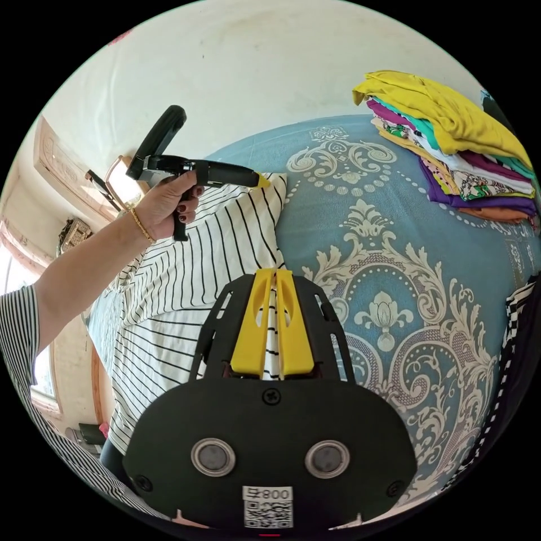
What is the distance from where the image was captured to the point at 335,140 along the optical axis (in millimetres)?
398

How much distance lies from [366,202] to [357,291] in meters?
0.191

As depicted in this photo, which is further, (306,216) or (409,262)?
(306,216)

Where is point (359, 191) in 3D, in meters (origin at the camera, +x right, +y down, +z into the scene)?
(0.186, -0.182, 0.285)

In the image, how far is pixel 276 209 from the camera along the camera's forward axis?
32.7 cm

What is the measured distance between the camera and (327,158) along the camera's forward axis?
36.8 centimetres

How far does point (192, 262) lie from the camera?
0.365m

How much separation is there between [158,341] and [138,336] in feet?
0.407

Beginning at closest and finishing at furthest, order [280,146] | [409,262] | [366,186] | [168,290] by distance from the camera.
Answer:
[409,262]
[366,186]
[168,290]
[280,146]

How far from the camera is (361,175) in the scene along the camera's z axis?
0.986 feet

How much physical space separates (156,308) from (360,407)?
0.459 metres

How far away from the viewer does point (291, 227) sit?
0.307m

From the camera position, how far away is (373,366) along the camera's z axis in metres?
0.166

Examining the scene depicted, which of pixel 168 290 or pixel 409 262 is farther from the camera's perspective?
pixel 168 290

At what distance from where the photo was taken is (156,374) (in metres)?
0.267

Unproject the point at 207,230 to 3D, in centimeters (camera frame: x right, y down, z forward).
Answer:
(-17.5, -12.0, 39.2)

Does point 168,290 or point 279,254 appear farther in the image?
point 168,290

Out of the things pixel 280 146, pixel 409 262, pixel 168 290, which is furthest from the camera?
pixel 280 146

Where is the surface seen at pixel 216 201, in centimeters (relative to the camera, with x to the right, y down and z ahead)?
(-18.3, -23.6, 45.5)

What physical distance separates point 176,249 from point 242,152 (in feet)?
1.747

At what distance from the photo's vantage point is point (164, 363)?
27.3 centimetres

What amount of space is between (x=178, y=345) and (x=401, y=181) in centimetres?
62.0

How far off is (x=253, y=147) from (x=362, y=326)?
2.509ft
